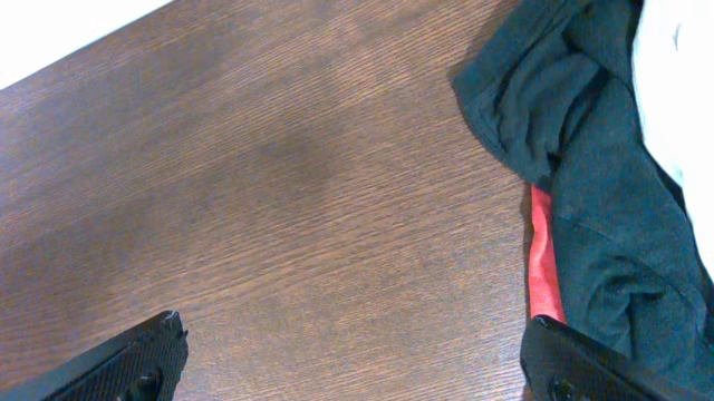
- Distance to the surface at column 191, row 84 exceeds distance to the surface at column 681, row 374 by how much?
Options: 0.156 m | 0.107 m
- 0.107 m
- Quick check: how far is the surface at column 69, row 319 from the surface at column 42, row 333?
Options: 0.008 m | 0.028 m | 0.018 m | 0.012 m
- 0.028 m
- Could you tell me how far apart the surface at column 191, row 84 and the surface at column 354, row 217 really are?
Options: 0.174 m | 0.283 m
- 0.174 m
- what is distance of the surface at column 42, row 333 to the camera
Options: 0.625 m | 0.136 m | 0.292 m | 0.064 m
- 0.292 m
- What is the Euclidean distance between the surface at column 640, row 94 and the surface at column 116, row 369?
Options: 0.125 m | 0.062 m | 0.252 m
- 0.252 m
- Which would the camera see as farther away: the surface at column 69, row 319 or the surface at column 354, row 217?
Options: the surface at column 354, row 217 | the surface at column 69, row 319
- the surface at column 69, row 319
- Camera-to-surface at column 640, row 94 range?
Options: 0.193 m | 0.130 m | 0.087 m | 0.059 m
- 0.193 m
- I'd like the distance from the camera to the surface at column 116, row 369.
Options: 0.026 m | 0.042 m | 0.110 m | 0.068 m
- 0.068 m
